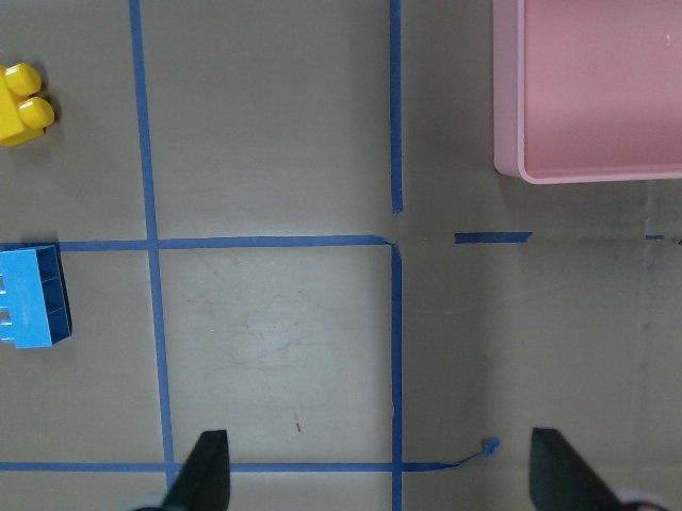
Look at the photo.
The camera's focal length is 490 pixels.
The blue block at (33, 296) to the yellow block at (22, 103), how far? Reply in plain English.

As the crow flies, the blue block at (33, 296) to the yellow block at (22, 103) is 17.6 centimetres.

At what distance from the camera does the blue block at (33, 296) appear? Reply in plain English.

The range from the camera to the blue block at (33, 296) is 46.4 centimetres.

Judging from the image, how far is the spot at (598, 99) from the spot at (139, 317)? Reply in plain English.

The straight-line distance between the spot at (598, 99) and the spot at (139, 317) is 48.6 centimetres.

